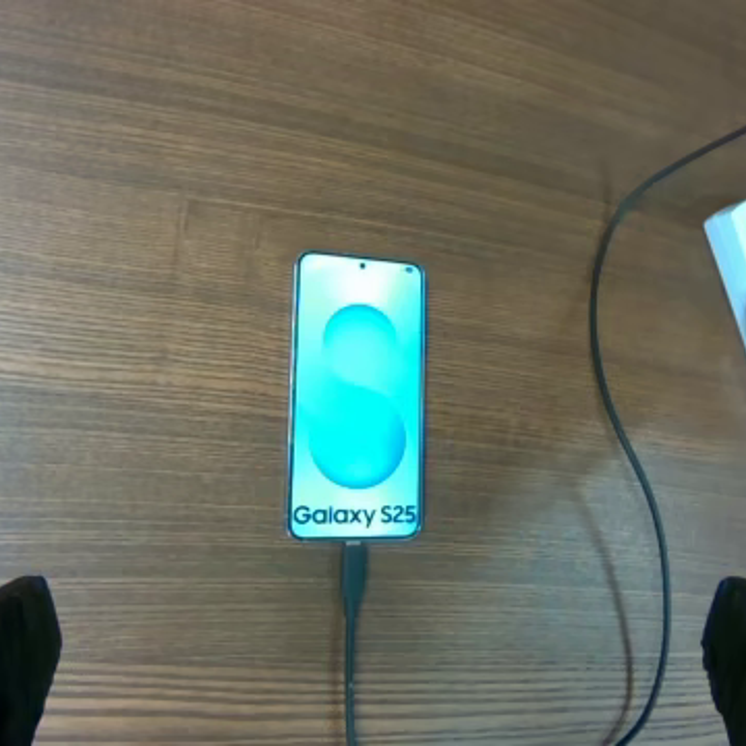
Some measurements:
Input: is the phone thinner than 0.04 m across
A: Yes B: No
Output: B
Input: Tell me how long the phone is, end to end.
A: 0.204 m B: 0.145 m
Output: B
